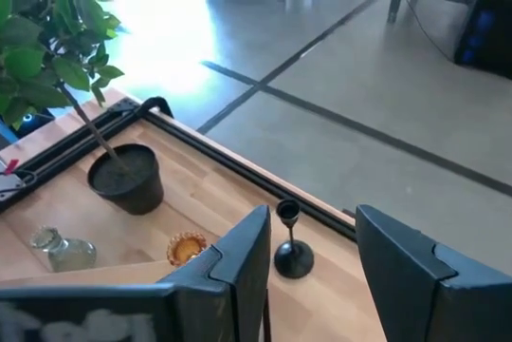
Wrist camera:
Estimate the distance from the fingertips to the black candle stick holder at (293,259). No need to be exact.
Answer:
44 cm
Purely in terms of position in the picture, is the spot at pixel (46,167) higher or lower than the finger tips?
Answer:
higher
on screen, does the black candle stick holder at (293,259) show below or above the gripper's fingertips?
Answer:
below
